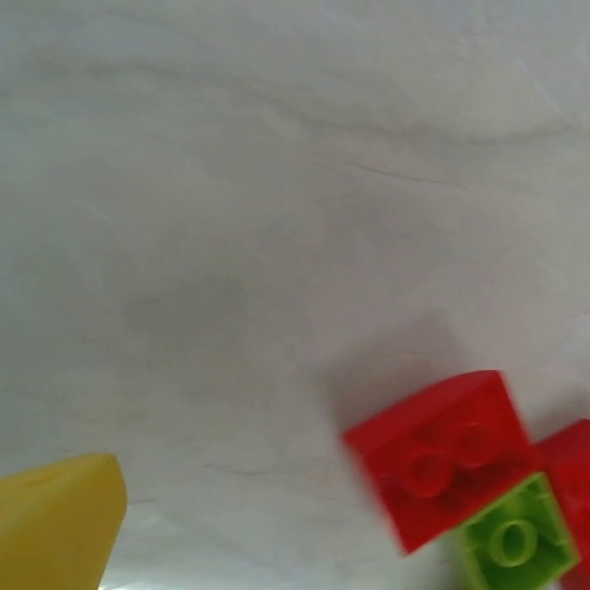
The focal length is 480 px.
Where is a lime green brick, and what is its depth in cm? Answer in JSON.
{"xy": [514, 546], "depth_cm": 14.0}
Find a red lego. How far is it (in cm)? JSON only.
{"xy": [449, 449], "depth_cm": 13.3}
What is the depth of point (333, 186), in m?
0.147
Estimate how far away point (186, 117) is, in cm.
13.5
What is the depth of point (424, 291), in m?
0.156
